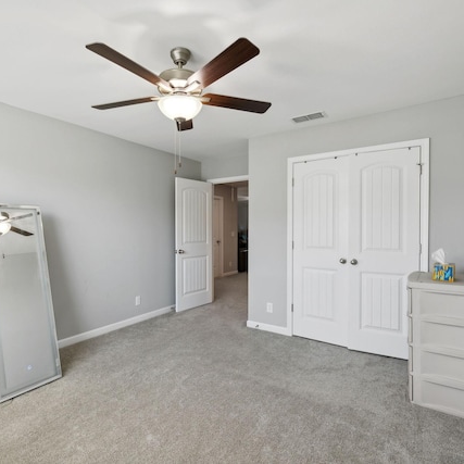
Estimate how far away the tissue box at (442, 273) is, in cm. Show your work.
Edges: (432, 272), (455, 272)
Real size ~ 17.1 cm
Apparent size = 455 - 432 = 23 px
Focal length ~ 310 px
Distance from the camera = focal length * real size / apparent size = 310 * 17.1 / 23 = 230.5 cm
